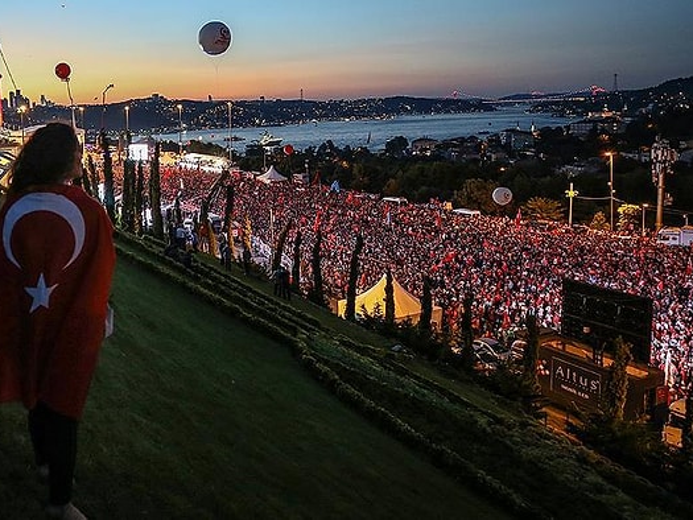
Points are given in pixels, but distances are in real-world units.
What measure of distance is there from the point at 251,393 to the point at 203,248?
32.5 metres

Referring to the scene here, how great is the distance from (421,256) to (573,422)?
725 inches

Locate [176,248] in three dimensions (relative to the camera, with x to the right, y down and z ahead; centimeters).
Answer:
(-547, -36, 2265)

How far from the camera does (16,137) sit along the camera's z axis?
43.8 m

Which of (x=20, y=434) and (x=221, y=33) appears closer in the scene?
(x=20, y=434)

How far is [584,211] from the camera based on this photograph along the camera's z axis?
2774 inches

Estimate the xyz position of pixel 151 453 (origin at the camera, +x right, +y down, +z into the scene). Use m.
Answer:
(-1.56, 1.55, 5.63)

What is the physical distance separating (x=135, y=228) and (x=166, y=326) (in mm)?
28732

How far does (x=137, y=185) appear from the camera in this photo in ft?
134

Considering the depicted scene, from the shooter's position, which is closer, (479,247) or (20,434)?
(20,434)

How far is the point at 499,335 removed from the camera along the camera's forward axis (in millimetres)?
28798

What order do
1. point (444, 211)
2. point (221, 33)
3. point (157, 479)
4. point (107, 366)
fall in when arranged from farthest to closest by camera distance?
point (444, 211) > point (221, 33) > point (107, 366) > point (157, 479)

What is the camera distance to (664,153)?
4423cm

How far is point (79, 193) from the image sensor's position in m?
3.44

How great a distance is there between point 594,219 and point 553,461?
1921 inches

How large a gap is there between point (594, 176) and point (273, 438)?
250ft

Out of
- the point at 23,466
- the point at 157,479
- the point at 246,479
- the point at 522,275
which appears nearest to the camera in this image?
the point at 23,466

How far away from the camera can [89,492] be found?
458 centimetres

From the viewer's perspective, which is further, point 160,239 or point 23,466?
point 160,239

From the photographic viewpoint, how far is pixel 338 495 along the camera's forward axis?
703 centimetres

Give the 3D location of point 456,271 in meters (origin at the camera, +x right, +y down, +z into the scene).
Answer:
(5.31, 0.54, 34.85)

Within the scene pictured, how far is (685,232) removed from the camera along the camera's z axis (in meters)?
40.6

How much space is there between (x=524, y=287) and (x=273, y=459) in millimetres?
25790
